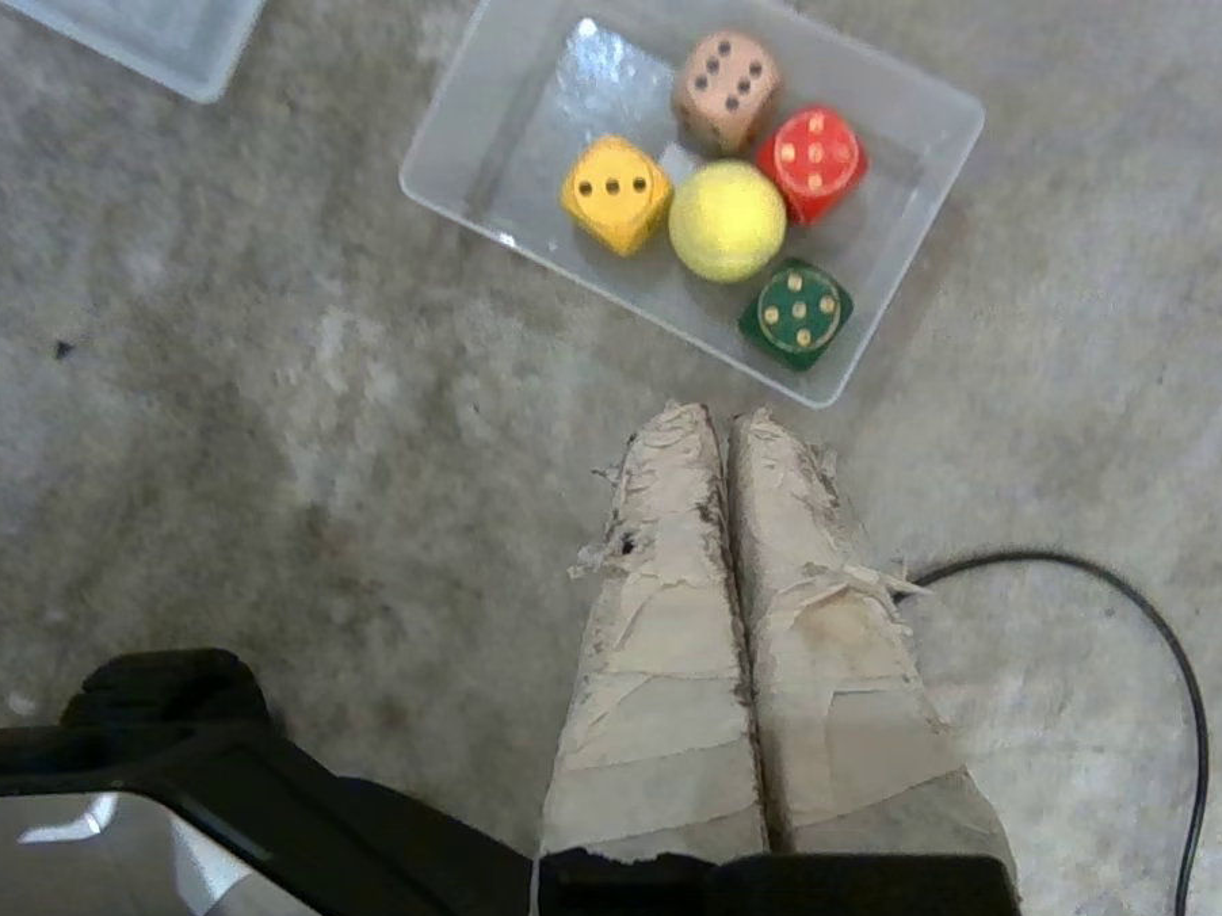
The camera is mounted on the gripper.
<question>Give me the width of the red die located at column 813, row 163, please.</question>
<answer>Maybe 0.052 m.</answer>
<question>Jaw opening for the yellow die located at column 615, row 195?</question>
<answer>About 0.055 m.</answer>
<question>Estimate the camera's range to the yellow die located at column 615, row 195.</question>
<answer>The depth is 0.477 m.</answer>
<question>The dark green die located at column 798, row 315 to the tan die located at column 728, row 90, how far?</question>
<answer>approx 0.128 m</answer>
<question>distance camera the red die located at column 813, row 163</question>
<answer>Roughly 0.469 m.</answer>
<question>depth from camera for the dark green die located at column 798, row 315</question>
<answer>Estimated at 0.474 m.</answer>
